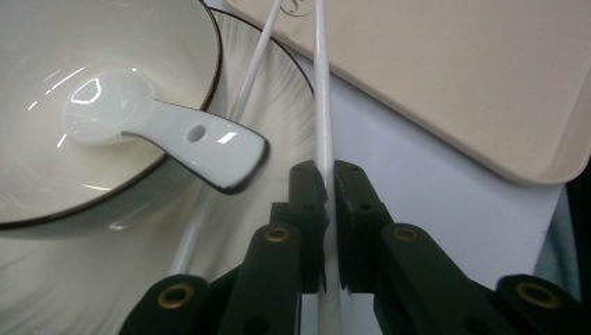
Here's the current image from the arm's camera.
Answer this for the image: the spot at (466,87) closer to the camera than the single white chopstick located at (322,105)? No.
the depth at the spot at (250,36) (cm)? Approx. 17.5 cm.
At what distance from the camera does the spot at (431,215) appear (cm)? Approx. 16.8 cm.
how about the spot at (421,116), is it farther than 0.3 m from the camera No.
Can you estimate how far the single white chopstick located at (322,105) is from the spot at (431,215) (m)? Approx. 0.096 m.
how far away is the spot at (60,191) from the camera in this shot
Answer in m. Approx. 0.134 m.
